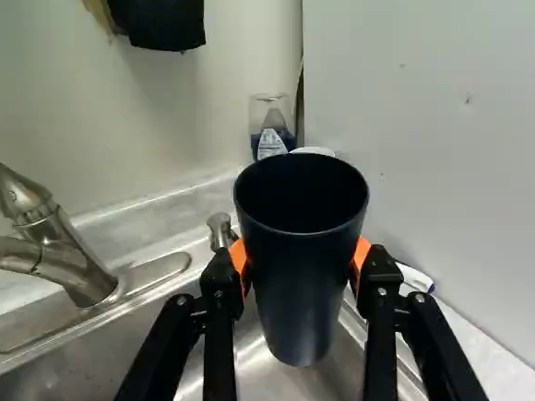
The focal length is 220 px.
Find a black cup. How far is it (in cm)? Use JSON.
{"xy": [301, 204], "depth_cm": 17.1}
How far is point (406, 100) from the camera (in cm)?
26.7
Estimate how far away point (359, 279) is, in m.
0.135
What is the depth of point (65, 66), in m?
0.276
